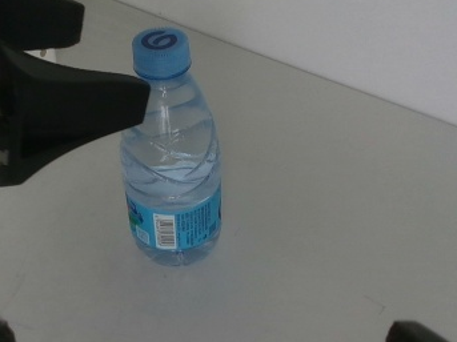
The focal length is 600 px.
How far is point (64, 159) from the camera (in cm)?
53.8
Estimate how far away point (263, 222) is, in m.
0.464
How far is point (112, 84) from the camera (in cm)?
25.6
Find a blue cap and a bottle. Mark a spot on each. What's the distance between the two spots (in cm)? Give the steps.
Blue cap: pixel (161, 43), depth ≈ 33.0 cm
Bottle: pixel (171, 147), depth ≈ 35.5 cm
Gap in the image plane ≈ 5.5 cm
Depth gap = 35.5 − 33.0 = 2.5 cm
Straight-line distance = √(gap in the image plane² + depth gap²) = √(5.5² + 2.5²) = 6.0 cm
